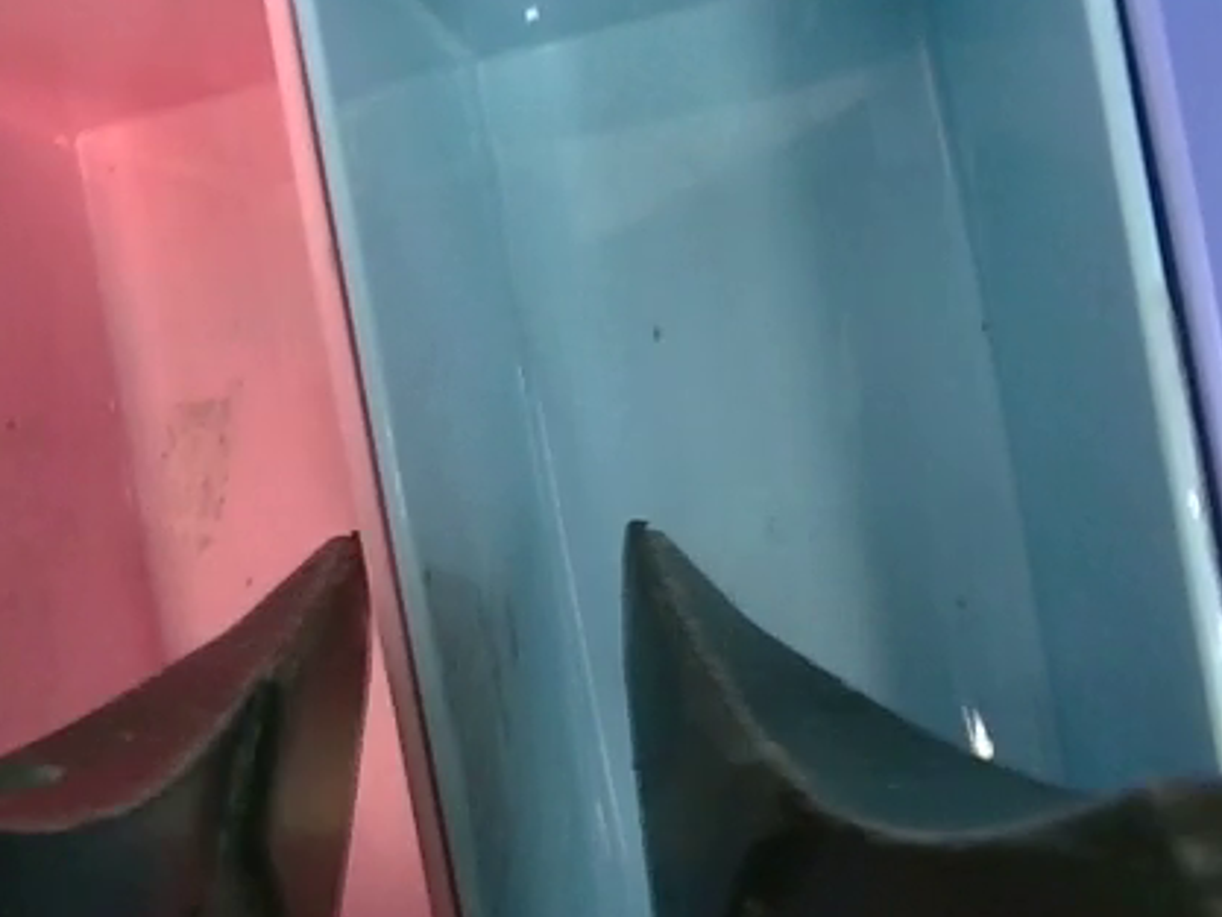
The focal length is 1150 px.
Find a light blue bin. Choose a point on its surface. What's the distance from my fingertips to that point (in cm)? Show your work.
Where the fingertips would meet: at (493, 561), depth ≈ 14.9 cm
Light blue bin: at (719, 74), depth ≈ 17.6 cm
Ahead = object depth - fingertip depth = 17.6 - 14.9 = 2.7 cm
Right of the fingertips ≈ 3.4 cm
Down from the fingertips ≈ -7.1 cm
Straight-line distance = √(ahead² + right² + down²) = √(2.7² + 3.4² + (-7.1)²) = 8.3 cm
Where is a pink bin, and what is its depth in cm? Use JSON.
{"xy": [42, 303], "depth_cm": 18.2}
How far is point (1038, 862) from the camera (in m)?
0.039
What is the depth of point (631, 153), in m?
0.179
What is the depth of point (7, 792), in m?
0.070
